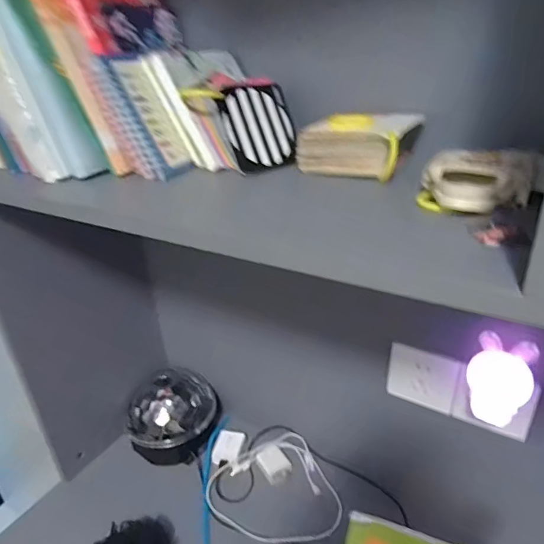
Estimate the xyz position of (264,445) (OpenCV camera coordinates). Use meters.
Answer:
(-0.014, 0.306, 0.773)

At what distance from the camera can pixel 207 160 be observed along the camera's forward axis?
0.443m

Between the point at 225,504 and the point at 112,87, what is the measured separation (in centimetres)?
61.1

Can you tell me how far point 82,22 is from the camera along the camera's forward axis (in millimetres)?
423

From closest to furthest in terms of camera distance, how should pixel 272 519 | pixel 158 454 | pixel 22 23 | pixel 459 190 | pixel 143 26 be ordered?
1. pixel 459 190
2. pixel 22 23
3. pixel 143 26
4. pixel 272 519
5. pixel 158 454

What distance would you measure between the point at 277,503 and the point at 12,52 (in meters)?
0.677

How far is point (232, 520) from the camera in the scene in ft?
2.190

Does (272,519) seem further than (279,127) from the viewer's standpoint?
Yes

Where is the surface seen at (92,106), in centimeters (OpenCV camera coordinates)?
(-17.7, -16.3, 43.4)

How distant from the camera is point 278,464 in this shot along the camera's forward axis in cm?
73.8

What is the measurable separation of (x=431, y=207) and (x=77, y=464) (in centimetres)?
72.7

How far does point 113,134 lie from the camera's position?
43.6 centimetres

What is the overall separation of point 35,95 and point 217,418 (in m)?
0.618

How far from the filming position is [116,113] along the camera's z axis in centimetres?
42.0

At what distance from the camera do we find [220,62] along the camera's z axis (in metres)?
0.501

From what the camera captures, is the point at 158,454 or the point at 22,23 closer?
the point at 22,23

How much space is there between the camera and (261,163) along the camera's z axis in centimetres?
43.7

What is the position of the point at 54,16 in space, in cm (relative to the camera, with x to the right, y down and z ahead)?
(-20.4, -24.0, 41.3)

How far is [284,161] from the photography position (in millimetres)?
450

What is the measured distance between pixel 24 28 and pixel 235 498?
26.67 inches

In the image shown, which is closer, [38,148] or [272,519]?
[38,148]

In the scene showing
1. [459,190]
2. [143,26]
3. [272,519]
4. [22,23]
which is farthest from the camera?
[272,519]

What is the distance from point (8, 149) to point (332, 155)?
1.131ft
